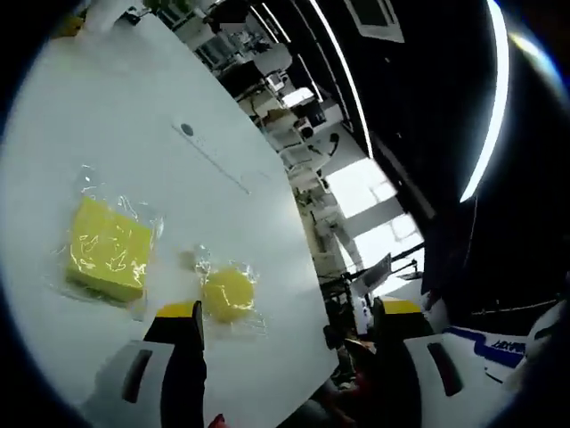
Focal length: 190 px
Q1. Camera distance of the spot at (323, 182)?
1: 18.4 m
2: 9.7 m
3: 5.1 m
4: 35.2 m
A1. 3: 5.1 m

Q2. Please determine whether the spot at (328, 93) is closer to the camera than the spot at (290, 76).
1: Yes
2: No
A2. 2: No

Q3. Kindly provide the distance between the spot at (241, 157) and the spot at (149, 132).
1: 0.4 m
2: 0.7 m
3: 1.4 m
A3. 1: 0.4 m

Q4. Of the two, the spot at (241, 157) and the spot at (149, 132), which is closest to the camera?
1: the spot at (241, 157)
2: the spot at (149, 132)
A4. 2: the spot at (149, 132)

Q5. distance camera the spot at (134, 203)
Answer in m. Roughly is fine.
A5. 0.2 m

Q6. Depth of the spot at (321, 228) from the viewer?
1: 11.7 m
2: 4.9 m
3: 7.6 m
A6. 2: 4.9 m

